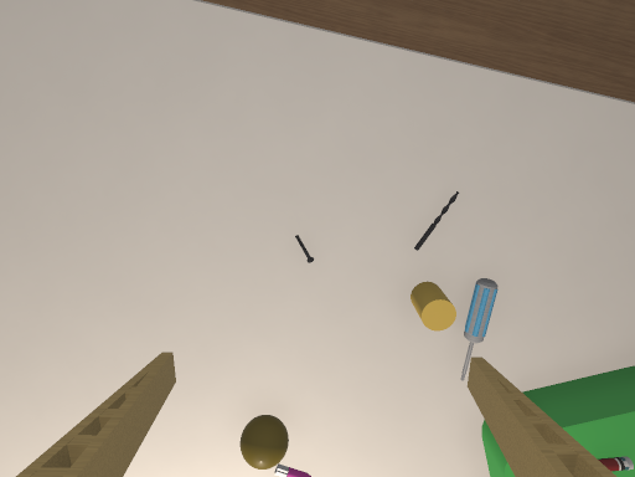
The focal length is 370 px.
Which has the larger depth value, the ball at (264, 441) or the spot at (391, 29)?
a. the spot at (391, 29)
b. the ball at (264, 441)
Answer: a
depth of the plug at (289, 472)
a. 18.5 inches
b. 13.2 inches
Answer: a
Estimate the true distance between the battery at (618, 463) and the plug at (289, 472).
a. 34.3 inches
b. 16.3 inches
Answer: b
For this image, is the bolt at (305, 251) less than 30 inches away from the camera?
a. Yes
b. No
Answer: a
